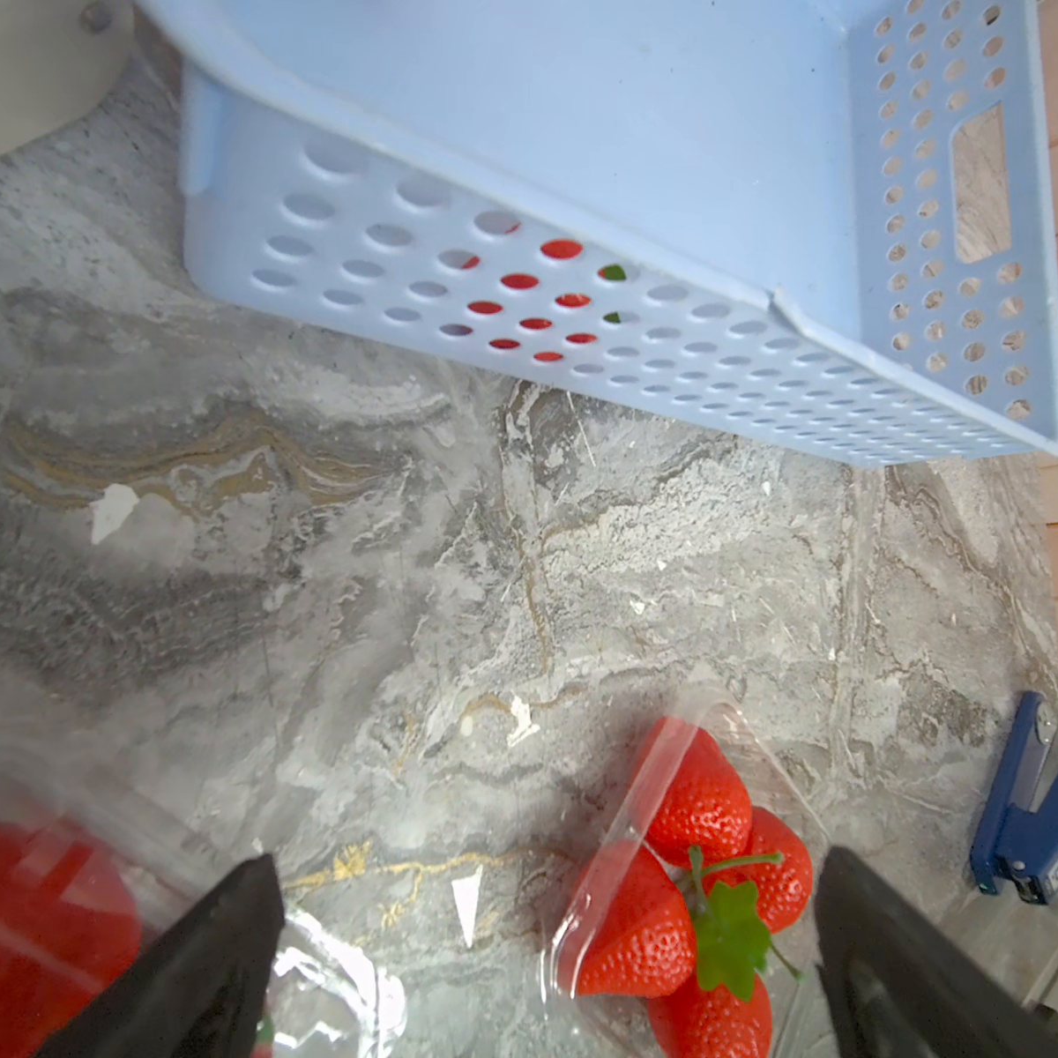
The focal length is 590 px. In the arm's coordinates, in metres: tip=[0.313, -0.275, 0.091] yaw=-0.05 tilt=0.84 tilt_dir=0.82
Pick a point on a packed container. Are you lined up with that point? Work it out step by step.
Packed container: pixel (704, 707)
Going straight down, the gripper lands at: (378, 780)
Offset right in the picture ≈ 0.129 m
Offset up in the picture ≈ 0.007 m
Picture right, in the arm's axes = (cos(yaw), sin(yaw)) = (cos(-0.05), sin(-0.05)) = (0.999, -0.050)
Picture up, in the arm's axes = (-sin(yaw), cos(yaw)) = (0.050, 0.999)
Move = offset right × picture right + offset up × picture up = 0.129 × (0.999, -0.050) + 0.007 × (0.050, 0.999) = (0.129, 0.001) m
Target = tip + move = (0.313, -0.275) + (0.129, 0.001) = (0.442, -0.274) m
Length of the move = √(0.129² + 0.001²) = 0.129 m
Lined up (within 0.02 m)? 0.129 ≥ 0.02, so no
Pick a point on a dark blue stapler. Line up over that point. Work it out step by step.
Dark blue stapler: pixel (1033, 839)
Going straight down, the gripper lands at: (378, 780)
Offset right in the picture ≈ 0.385 m
Offset up in the picture ≈ -0.081 m
Picture right, in the arm's axes = (cos(yaw), sin(yaw)) = (cos(-0.05), sin(-0.05)) = (0.999, -0.050)
Picture up, in the arm's axes = (-sin(yaw), cos(yaw)) = (0.050, 0.999)
Move = offset right × picture right + offset up × picture up = 0.385 × (0.999, -0.050) + (-0.081) × (0.050, 0.999) = (0.381, -0.100) m
Target = tip + move = (0.313, -0.275) + (0.381, -0.100) = (0.694, -0.375) m
Length of the move = √(0.381² + (-0.100)²) = 0.394 m
Lined up before the move (within 0.02 m)? 0.394 ≥ 0.02, so no
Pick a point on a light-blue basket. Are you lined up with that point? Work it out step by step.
Light-blue basket: pixel (634, 204)
Going straight down, the gripper lands at: (378, 780)
Offset right in the picture ≈ 0.089 m
Offset up in the picture ≈ 0.185 m
Picture right, in the arm's axes = (cos(yaw), sin(yaw)) = (cos(-0.05), sin(-0.05)) = (0.999, -0.050)
Picture up, in the arm's axes = (-sin(yaw), cos(yaw)) = (0.050, 0.999)
Move = offset right × picture right + offset up × picture up = 0.089 × (0.999, -0.050) + 0.185 × (0.050, 0.999) = (0.098, 0.180) m
Target = tip + move = (0.313, -0.275) + (0.098, 0.180) = (0.411, -0.095) m
Length of the move = √(0.098² + 0.180²) = 0.205 m
Lined up (within 0.02 m)? 0.205 ≥ 0.02, so no
